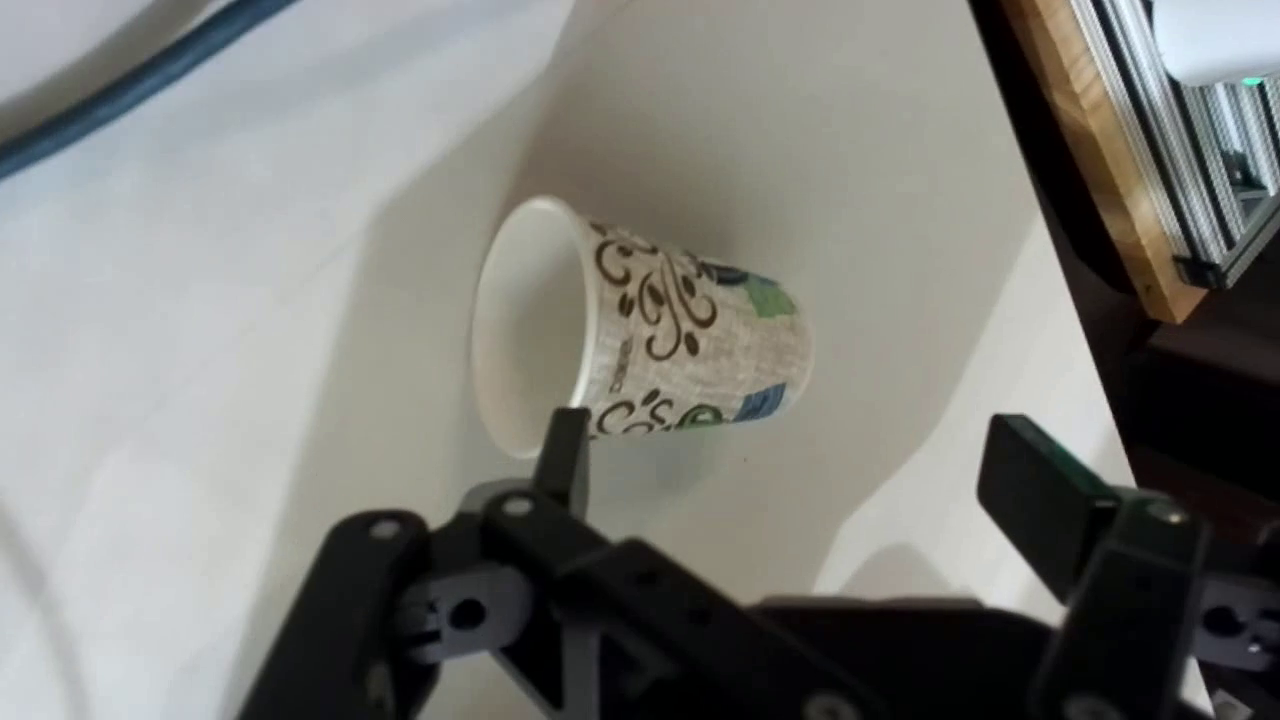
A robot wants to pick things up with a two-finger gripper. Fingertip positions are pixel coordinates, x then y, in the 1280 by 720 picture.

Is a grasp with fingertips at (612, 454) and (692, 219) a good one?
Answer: Yes

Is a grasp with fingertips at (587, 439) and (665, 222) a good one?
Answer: Yes

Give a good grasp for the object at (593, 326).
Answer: [[647, 440], [722, 241]]

